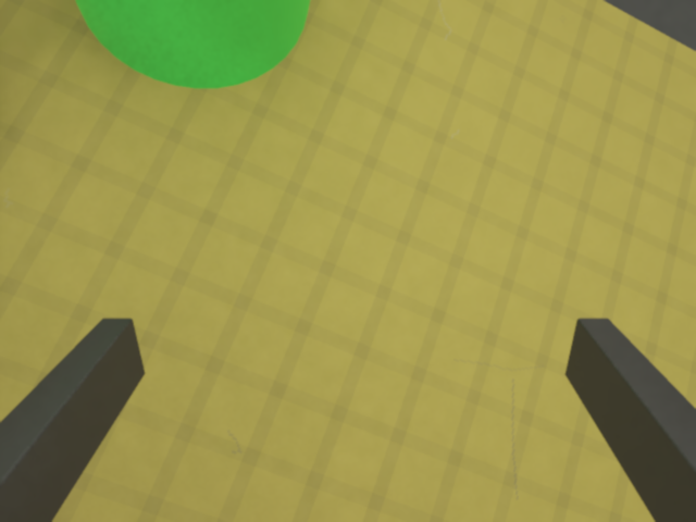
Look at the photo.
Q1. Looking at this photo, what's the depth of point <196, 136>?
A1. 17.5 cm

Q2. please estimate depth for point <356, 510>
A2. 16.3 cm

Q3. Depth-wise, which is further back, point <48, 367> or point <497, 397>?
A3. point <497, 397>

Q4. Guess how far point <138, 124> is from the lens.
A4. 17.1 cm

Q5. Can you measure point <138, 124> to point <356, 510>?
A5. 15.3 cm

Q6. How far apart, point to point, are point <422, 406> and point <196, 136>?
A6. 12.7 cm

